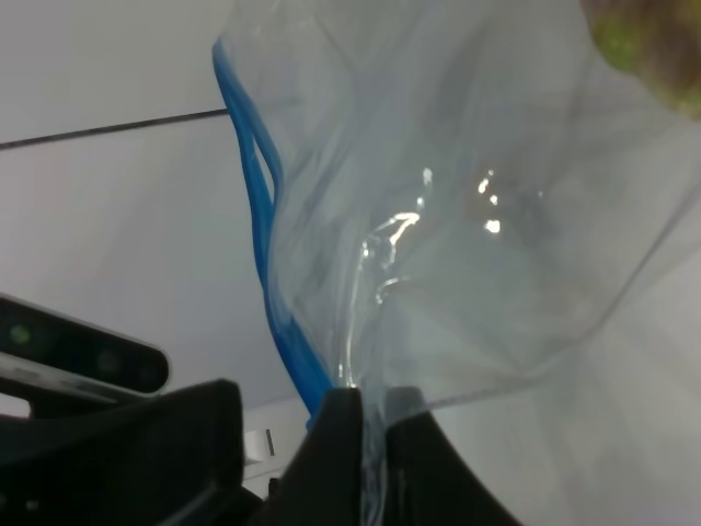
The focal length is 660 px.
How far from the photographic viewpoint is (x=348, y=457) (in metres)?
0.092

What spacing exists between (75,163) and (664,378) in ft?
1.819

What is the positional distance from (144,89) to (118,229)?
0.145 m

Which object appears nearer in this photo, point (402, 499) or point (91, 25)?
point (402, 499)

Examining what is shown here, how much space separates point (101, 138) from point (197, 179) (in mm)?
96

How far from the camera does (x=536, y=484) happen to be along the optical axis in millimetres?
413

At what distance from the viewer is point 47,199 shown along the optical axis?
0.655m

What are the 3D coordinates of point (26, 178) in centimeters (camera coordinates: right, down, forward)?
(-31.1, -8.6, 64.5)

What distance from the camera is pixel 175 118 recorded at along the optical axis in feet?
2.116

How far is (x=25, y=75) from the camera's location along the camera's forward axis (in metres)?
0.602

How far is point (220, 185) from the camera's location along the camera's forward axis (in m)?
0.672

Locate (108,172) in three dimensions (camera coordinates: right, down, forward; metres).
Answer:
(-0.235, -0.093, 0.654)

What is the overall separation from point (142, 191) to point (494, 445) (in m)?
0.423

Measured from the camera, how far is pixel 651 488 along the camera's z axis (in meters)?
0.324

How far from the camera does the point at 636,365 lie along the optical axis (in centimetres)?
32.6

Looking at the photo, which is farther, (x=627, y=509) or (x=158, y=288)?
(x=158, y=288)

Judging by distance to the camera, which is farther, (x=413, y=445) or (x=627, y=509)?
(x=627, y=509)

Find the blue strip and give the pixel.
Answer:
(257, 209)
